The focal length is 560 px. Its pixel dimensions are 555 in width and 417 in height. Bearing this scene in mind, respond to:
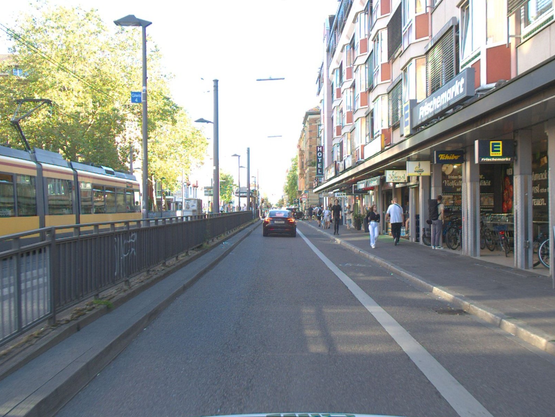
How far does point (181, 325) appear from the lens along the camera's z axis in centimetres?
747

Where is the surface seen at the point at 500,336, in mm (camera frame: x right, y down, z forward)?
(2820, 1540, 7067)

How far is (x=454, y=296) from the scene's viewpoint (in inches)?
384

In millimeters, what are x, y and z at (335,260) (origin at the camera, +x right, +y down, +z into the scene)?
(1910, 1634, 18399)

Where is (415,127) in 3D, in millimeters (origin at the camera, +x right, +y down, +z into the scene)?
(4221, -2358, 17129)

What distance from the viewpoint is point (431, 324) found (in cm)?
770

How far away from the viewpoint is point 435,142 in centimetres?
1593

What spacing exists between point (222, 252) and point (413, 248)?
7.38m

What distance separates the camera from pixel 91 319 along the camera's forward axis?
21.1ft

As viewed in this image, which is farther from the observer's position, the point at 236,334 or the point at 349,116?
the point at 349,116

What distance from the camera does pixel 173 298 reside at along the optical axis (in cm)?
891

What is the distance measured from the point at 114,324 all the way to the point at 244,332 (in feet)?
5.18

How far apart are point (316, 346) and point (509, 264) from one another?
1077cm

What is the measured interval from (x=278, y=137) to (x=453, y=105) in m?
48.4

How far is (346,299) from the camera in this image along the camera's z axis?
9.84 metres

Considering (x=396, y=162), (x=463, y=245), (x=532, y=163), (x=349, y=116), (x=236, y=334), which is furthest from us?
(x=349, y=116)

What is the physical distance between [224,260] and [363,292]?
21.9 ft

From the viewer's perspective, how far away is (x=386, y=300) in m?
9.86

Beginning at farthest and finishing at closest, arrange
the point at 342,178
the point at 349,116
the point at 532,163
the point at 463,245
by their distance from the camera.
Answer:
the point at 349,116 > the point at 342,178 > the point at 463,245 > the point at 532,163

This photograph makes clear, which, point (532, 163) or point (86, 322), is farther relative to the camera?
point (532, 163)

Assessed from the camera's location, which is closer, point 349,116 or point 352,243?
point 352,243

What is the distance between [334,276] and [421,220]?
861cm

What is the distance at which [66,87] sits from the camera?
4842 centimetres
